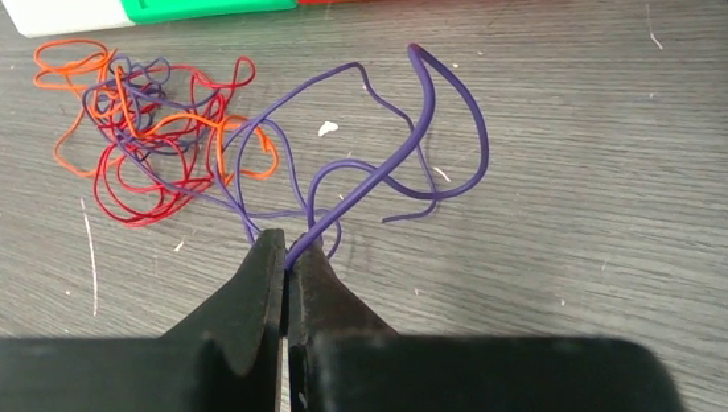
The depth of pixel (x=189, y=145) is 13 inches.
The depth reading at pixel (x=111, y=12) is 13 inches.
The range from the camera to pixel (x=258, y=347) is 3 inches.
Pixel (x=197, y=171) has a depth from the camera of 12 inches.
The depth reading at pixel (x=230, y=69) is 13 inches.
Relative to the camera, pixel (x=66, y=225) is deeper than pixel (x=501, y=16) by 4 inches.
